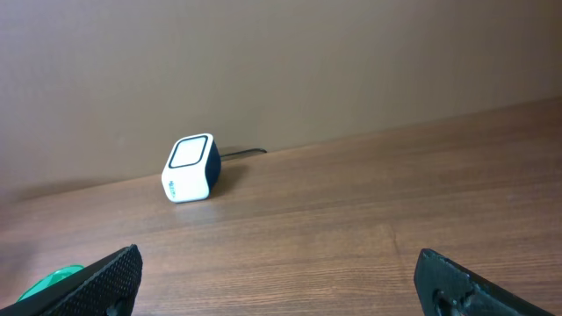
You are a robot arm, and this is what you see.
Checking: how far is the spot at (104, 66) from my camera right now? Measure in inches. Approx. 23.1 inches
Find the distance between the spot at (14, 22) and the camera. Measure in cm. Approx. 56.1 centimeters
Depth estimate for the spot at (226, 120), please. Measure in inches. Approx. 24.5 inches
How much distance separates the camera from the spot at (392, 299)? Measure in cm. Approx. 26.5 centimeters
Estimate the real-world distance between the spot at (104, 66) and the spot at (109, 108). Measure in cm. Approx. 9.3 centimeters
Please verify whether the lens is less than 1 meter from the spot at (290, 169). Yes
